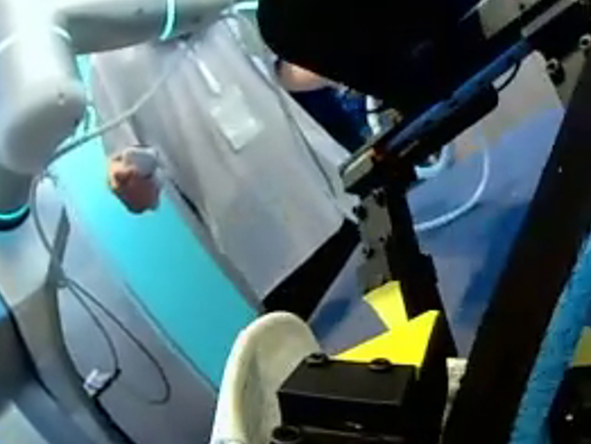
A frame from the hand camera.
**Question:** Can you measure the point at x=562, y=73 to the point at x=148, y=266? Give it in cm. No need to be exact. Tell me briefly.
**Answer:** The point at x=148, y=266 lies at a distance from the point at x=562, y=73 of about 259 cm.

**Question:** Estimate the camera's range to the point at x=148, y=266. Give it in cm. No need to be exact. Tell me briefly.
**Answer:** From the viewpoint of this photo, the point at x=148, y=266 is 255 cm away.

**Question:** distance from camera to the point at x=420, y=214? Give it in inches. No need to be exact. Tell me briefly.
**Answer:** From where the picture was taken, the point at x=420, y=214 is about 30 in away.

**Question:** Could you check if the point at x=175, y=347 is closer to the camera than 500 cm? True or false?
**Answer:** true

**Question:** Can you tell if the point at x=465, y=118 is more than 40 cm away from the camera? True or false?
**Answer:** false

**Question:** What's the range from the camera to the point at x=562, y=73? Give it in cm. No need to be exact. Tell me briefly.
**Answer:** In this image, the depth of the point at x=562, y=73 is roughly 15 cm.

